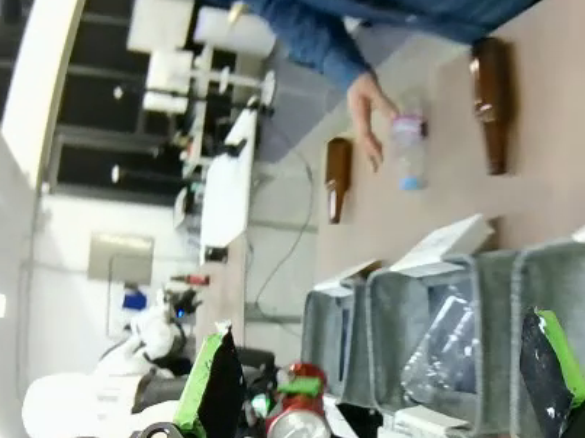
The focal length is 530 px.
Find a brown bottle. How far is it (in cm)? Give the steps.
Location: (337, 147)
Edge pixels: (336, 222), (339, 138)
Apparent size = √((339 - 336)² + (222 - 138)²) = 84 px
True size ≈ 19.1 cm
Depth = focal length · true size / apparent size = 530 · 19.1 / 84 = 120.5 cm
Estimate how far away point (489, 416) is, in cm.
56.2
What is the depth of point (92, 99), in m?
5.544
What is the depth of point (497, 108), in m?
0.680
